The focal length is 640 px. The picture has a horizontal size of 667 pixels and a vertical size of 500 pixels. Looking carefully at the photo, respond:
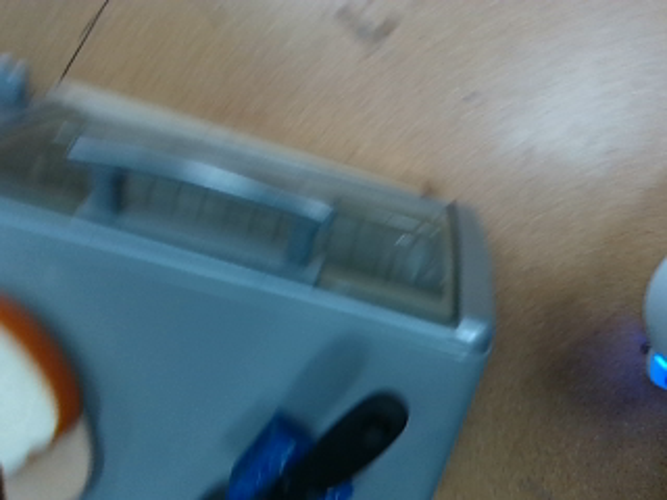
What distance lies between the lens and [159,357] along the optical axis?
348mm

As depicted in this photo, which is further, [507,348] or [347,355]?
[507,348]

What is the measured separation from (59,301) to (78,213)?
0.048 meters

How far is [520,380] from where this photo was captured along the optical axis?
598mm

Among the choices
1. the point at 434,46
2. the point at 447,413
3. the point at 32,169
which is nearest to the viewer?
the point at 447,413

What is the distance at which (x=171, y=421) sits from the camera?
1.180 ft

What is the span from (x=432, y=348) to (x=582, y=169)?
28.2 centimetres

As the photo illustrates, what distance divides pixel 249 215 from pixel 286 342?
14.6cm

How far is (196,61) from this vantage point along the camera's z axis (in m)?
0.543

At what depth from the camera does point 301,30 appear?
0.528m

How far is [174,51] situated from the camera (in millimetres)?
542

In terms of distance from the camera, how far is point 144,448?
367 mm

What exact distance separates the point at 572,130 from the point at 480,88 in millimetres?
83

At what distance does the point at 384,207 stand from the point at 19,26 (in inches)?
14.10

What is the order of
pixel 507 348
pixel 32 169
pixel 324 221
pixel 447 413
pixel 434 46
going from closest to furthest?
pixel 324 221 → pixel 447 413 → pixel 32 169 → pixel 434 46 → pixel 507 348

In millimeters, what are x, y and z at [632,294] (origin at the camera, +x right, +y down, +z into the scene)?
(252, 40, 562)

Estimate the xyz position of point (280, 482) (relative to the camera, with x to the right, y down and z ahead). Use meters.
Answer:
(-0.030, 0.112, 0.308)

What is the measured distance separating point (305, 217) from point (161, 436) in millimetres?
158

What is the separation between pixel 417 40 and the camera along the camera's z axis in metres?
0.521

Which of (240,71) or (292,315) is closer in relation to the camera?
(292,315)

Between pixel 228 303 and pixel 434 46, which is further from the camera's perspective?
pixel 434 46

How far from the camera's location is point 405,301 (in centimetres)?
33.7

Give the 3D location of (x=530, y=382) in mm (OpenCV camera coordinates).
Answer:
(174, 124, 597)
